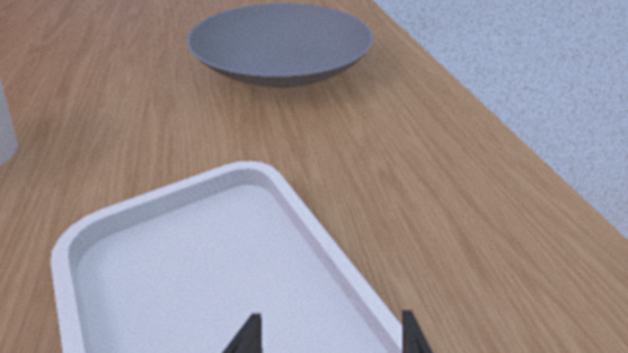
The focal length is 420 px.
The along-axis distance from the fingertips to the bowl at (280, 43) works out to 36.5 cm.
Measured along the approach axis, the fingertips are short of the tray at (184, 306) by 7.8 cm.
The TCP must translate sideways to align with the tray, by 8.2 cm left.
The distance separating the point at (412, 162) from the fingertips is 20.0 cm.
